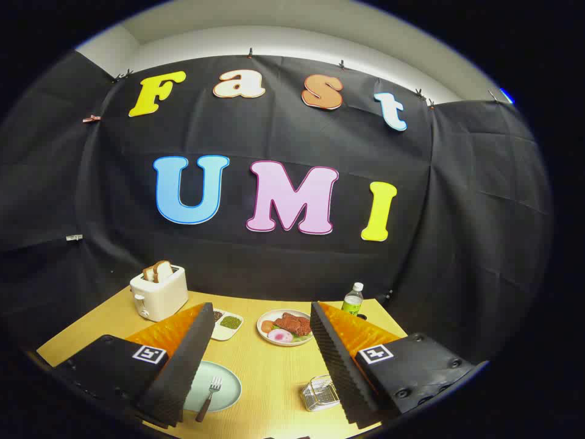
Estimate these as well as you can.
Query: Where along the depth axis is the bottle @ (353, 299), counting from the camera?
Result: About 532 millimeters.
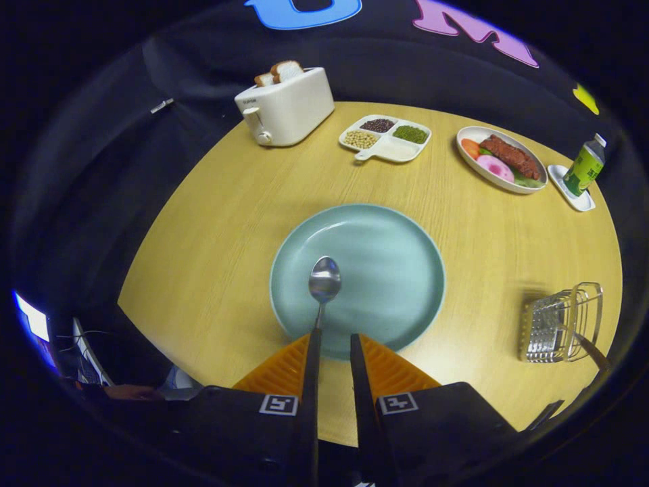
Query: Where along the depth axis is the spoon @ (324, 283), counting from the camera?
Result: About 247 millimeters.
